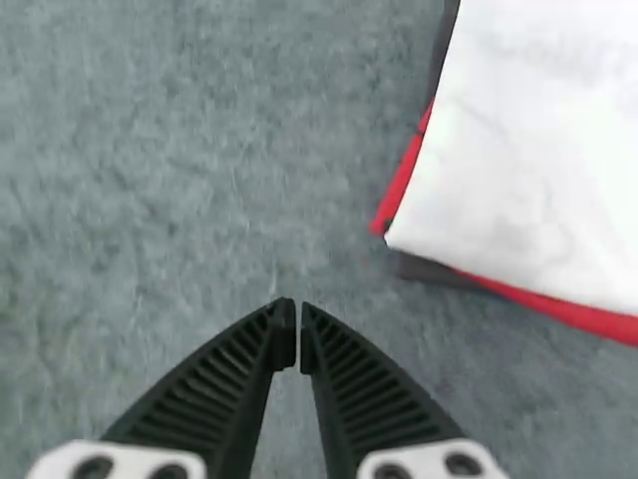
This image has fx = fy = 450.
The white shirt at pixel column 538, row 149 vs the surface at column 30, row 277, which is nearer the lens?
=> Of the white shirt at pixel column 538, row 149 and the surface at column 30, row 277, the one in front from the camera's view is the white shirt at pixel column 538, row 149.
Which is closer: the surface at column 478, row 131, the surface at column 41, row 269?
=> Checking the surface at column 478, row 131 against the surface at column 41, row 269, the one with less depth is the surface at column 478, row 131.
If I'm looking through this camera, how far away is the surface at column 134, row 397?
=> The photo places the surface at column 134, row 397 at a depth of 0.264 meters.
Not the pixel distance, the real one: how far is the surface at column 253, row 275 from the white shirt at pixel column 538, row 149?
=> The segment joining the surface at column 253, row 275 and the white shirt at pixel column 538, row 149 has a length of 0.167 meters.
